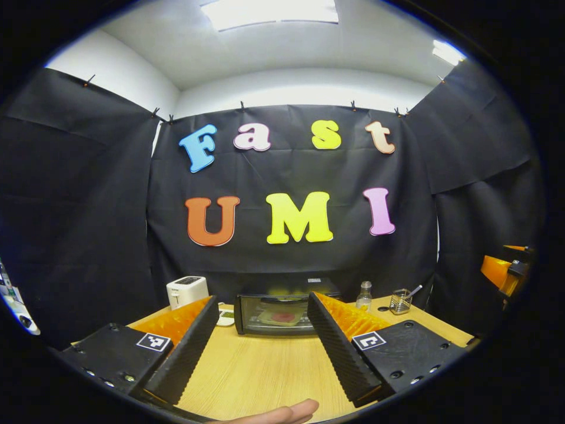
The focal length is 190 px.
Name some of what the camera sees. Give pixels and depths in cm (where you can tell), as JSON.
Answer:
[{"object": "white toaster", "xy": [187, 291], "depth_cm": 59.7}, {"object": "small dish", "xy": [225, 318], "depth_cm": 60.1}, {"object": "wooden table", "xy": [255, 371]}, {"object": "black electric oven", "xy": [276, 313]}]

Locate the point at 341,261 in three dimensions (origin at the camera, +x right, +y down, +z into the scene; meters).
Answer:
(0.296, 0.278, 0.877)

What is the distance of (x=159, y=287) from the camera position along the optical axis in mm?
821

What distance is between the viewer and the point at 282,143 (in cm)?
103.3

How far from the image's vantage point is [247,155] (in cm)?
99.9

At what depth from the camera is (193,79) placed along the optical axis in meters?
1.478

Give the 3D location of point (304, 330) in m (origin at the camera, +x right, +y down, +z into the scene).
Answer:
(0.079, 0.416, 0.475)

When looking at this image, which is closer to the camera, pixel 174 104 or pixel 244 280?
pixel 244 280

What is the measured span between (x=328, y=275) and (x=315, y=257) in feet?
0.412

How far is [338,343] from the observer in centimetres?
7.3

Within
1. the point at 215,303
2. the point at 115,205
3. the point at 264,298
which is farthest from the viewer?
the point at 115,205

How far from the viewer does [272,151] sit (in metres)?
1.013

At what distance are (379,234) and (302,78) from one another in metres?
1.530

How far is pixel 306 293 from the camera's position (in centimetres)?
50.3

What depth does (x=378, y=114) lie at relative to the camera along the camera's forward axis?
0.993 metres

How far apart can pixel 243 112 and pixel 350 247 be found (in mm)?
1121

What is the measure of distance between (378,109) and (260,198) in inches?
44.87

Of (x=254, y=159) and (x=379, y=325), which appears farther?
(x=254, y=159)
